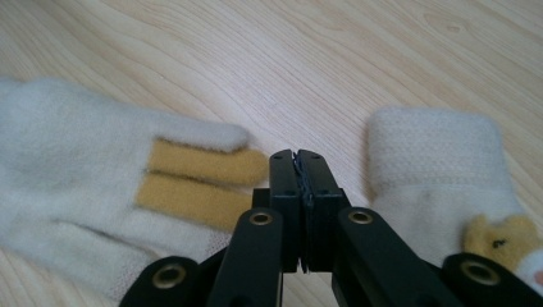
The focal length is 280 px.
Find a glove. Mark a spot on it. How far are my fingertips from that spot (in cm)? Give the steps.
Where the fingertips would meet: pixel (293, 169), depth ~ 11.2 cm
Glove: pixel (112, 163), depth ~ 14.4 cm
Ahead = object depth - fingertip depth = 14.4 - 11.2 = 3.2 cm
Right of the fingertips ~ -9.2 cm
Down from the fingertips ~ -0.1 cm
Total distance = sqrt(ahead**2 + right**2 + down**2) = sqrt(3.2**2 + (-9.2)**2 + (-0.1)**2) = 9.7 cm
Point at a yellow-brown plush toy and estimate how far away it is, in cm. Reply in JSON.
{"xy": [506, 241], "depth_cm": 11.4}
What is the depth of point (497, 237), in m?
0.116
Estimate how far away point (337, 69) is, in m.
0.191
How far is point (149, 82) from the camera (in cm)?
18.4
